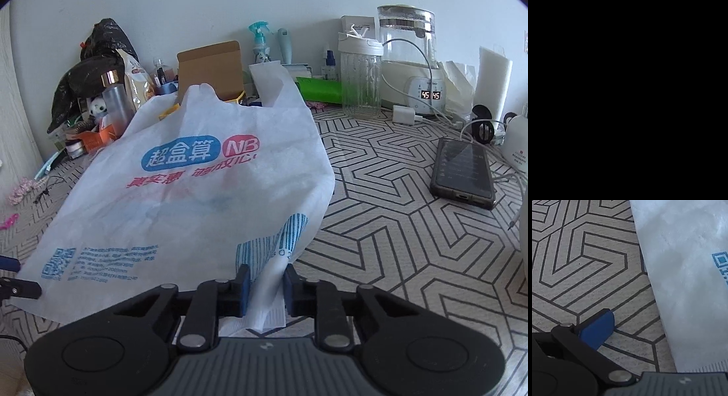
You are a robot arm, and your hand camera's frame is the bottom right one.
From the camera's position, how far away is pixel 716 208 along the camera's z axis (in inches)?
7.38

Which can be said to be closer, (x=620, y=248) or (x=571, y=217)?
(x=620, y=248)

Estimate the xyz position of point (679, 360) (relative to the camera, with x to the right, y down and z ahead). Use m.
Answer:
(0.030, 0.041, 0.137)

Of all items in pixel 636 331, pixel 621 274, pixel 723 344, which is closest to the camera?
pixel 723 344

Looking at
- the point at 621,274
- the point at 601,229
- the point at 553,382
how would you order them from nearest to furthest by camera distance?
1. the point at 553,382
2. the point at 621,274
3. the point at 601,229

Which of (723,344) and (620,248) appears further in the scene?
(620,248)

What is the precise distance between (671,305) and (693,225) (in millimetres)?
78

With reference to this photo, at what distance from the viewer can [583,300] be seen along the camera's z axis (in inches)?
6.96

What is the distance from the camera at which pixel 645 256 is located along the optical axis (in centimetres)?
17.7

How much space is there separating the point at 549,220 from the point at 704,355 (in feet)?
0.706

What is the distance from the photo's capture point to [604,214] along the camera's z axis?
221 millimetres

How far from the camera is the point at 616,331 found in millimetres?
160

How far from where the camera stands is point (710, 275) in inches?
6.25

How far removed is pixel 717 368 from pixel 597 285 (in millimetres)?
111

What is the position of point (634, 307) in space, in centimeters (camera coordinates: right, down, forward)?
(0.3, 0.7, 16.6)

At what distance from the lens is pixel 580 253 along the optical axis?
0.201 meters

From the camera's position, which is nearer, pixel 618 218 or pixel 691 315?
pixel 691 315

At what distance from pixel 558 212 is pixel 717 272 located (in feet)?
0.629

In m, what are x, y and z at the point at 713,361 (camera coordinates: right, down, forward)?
(0.050, 0.042, 0.130)

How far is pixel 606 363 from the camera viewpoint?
0.075m

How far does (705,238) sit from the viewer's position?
173 mm

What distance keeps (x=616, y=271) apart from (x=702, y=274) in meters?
0.070

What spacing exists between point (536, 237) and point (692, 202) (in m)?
0.173
